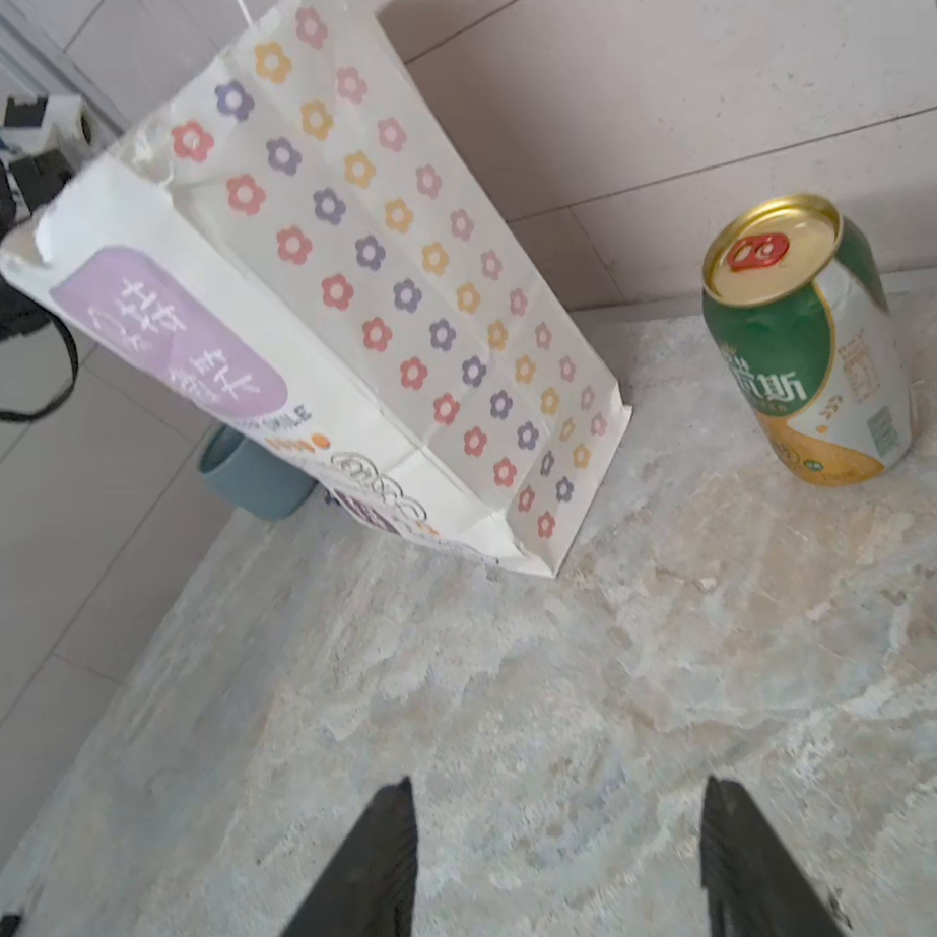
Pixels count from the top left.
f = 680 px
The green-gold drink can @ (812, 345) lands on which side, left or right, if the image is flipped side-to-side?
left
Turned upside down by a half turn, would the image show the green-gold drink can @ (812, 345) in its left half?
yes
